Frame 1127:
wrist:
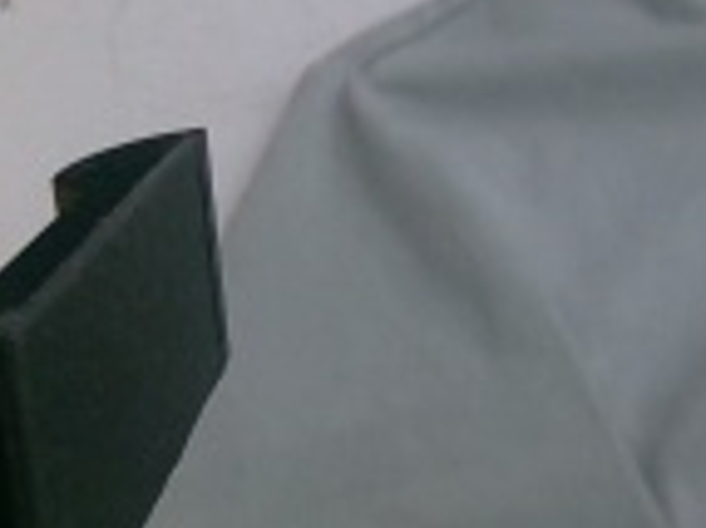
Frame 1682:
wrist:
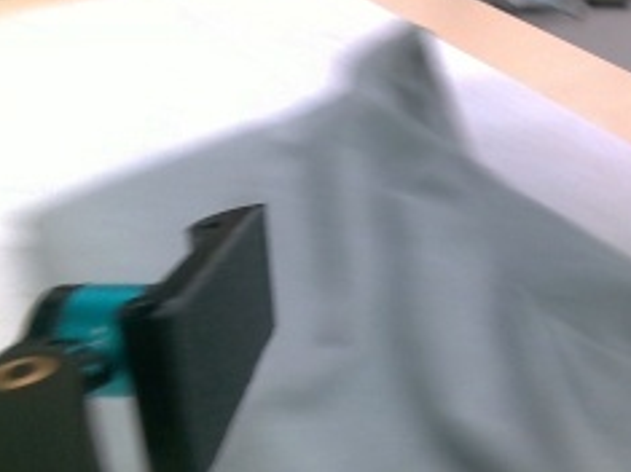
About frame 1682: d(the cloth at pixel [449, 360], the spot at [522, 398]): 29 mm
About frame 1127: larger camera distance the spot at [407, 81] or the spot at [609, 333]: the spot at [407, 81]
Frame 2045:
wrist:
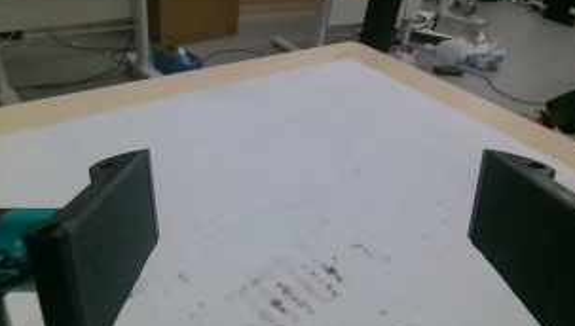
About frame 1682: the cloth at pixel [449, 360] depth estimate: 211 mm
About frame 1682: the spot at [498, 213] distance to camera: 272 mm
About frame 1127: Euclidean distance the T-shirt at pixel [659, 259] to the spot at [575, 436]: 47 mm
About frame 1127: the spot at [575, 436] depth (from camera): 207 mm
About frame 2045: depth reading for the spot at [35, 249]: 64 mm
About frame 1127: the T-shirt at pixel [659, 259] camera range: 229 mm
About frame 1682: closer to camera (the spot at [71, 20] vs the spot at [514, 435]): the spot at [514, 435]
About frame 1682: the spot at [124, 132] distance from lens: 324 mm
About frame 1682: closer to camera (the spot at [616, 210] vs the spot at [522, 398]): the spot at [522, 398]
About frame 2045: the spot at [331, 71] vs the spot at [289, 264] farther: the spot at [331, 71]
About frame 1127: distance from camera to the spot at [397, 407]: 213 mm
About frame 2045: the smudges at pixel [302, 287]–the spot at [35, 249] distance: 211 mm
